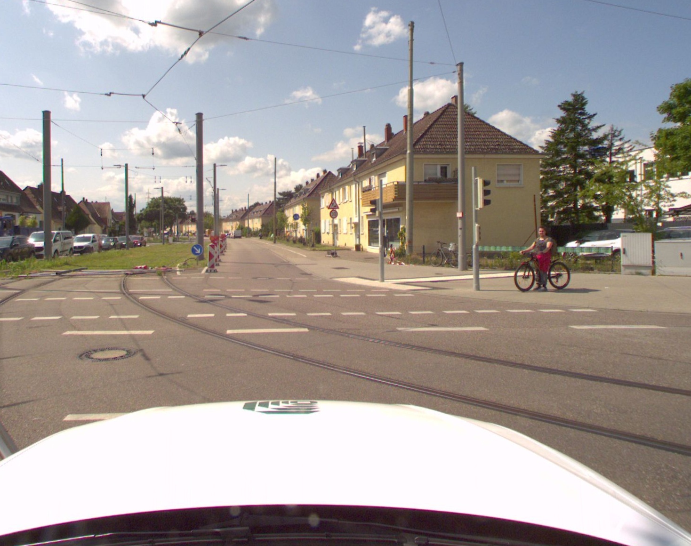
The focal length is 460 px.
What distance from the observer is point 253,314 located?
864cm

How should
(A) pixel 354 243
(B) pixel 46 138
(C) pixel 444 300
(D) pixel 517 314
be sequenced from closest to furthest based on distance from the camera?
(D) pixel 517 314 < (C) pixel 444 300 < (B) pixel 46 138 < (A) pixel 354 243

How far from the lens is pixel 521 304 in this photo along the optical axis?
36.5ft

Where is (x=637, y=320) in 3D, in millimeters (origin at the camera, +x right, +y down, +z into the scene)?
(5066, 766, 9184)

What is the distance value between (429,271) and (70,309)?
13888 millimetres

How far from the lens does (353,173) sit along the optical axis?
41952mm

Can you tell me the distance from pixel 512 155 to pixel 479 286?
18837 mm

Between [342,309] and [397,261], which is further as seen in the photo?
[397,261]

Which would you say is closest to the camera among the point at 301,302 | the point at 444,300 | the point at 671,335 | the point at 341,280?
the point at 671,335

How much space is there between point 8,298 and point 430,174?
2402cm

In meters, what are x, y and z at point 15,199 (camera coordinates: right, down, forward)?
(-45.76, -9.80, 56.21)

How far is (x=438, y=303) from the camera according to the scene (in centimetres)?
1093

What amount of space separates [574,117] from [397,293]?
3917cm

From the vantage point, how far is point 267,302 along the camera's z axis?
10.4 m

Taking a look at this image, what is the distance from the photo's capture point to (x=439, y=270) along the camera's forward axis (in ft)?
64.4

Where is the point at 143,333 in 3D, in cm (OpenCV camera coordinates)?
(-314, 92, 676)

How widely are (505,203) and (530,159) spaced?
3.18 metres

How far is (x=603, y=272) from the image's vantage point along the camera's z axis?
17.7 meters

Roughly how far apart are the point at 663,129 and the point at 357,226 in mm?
23459

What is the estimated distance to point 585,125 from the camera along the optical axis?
4564cm

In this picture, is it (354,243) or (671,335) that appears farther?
(354,243)

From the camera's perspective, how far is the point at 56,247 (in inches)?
1094

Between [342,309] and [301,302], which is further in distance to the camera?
[301,302]
